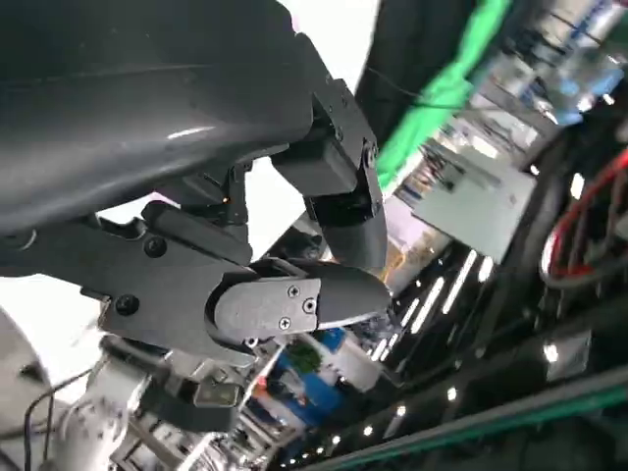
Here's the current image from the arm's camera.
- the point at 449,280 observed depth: 5.82 m
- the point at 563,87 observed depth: 1.18 m
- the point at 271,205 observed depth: 0.68 m
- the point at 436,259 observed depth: 6.47 m
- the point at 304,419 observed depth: 5.81 m
